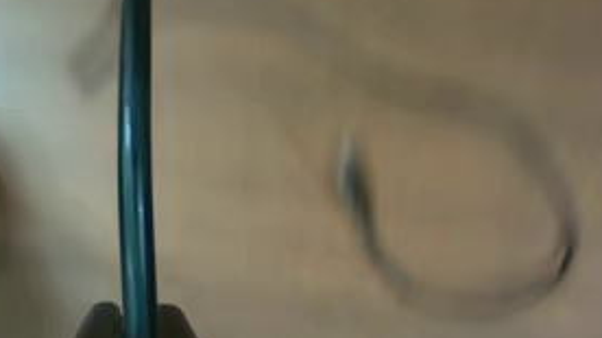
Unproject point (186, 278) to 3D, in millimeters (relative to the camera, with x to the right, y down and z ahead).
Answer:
(-63, 59, 390)

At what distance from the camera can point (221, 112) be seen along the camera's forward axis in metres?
0.40

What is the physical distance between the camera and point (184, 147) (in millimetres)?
398

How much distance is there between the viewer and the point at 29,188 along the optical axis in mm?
394

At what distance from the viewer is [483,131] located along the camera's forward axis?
401 millimetres

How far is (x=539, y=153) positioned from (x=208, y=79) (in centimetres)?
17.6

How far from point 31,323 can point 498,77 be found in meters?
0.29

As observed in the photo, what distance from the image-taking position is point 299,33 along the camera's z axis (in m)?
0.41

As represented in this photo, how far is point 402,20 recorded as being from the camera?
1.336 feet

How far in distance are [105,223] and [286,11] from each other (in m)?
0.16

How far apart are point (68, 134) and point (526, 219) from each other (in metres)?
0.25

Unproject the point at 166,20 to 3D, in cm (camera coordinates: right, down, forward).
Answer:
(-7.8, -8.7, 40.6)

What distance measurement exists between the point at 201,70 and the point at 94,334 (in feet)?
1.09

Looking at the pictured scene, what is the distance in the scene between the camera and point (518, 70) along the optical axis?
0.41m

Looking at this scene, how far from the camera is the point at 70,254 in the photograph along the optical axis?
390 mm

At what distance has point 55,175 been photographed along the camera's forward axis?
1.295ft

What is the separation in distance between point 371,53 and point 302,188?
3.32 inches

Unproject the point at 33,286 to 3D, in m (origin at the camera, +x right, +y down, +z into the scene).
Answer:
(-0.149, 0.068, 0.388)
